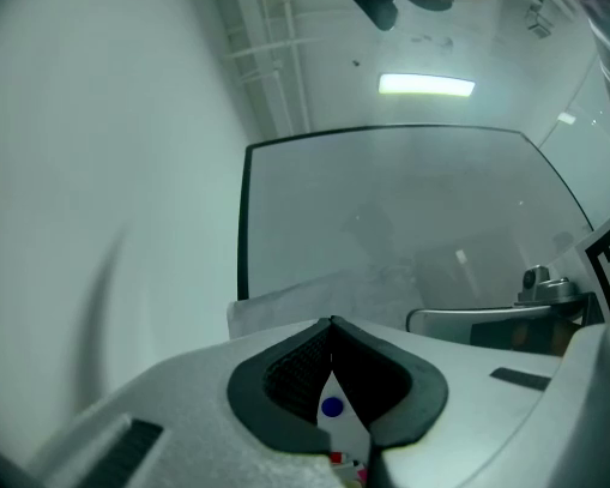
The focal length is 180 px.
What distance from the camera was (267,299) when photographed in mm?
279

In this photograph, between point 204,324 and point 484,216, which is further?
point 204,324

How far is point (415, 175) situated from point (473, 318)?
14.56 inches

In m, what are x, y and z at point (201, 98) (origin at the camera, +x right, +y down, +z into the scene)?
(-0.621, -0.823, 0.798)

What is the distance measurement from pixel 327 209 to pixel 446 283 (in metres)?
0.259

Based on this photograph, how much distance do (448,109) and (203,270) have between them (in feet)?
11.348

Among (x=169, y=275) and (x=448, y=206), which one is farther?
(x=169, y=275)

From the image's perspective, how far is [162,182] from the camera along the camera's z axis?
0.540 m

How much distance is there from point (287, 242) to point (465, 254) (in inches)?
13.39

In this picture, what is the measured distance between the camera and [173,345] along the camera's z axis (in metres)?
0.453

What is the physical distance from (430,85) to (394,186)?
1.874 m

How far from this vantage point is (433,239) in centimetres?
29.1

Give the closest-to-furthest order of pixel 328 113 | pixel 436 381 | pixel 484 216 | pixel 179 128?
1. pixel 436 381
2. pixel 484 216
3. pixel 179 128
4. pixel 328 113

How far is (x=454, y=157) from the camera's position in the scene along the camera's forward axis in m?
0.368

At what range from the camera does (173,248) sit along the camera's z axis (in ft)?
1.864

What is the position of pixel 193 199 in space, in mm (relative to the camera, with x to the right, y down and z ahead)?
(-493, -186, 723)

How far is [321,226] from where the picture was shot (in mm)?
338

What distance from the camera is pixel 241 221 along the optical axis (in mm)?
369

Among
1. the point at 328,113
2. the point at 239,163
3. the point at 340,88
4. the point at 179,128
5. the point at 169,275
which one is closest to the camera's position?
the point at 169,275

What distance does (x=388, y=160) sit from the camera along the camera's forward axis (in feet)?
1.274

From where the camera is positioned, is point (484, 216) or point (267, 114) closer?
point (484, 216)

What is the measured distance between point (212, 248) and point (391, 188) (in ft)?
2.588

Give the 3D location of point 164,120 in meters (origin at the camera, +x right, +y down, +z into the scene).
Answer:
(-0.569, -0.471, 0.532)
